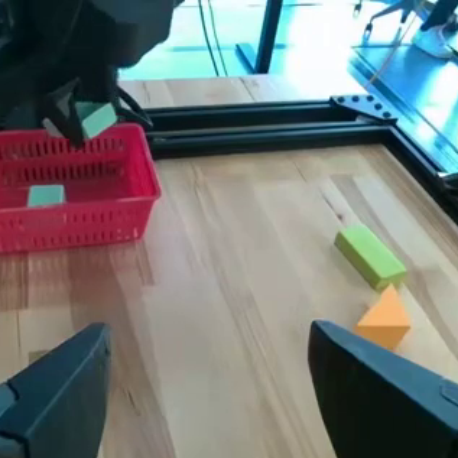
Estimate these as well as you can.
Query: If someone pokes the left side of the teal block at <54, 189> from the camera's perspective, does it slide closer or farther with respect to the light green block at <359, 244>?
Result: closer
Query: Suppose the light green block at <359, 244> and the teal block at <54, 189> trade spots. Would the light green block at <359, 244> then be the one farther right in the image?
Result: no
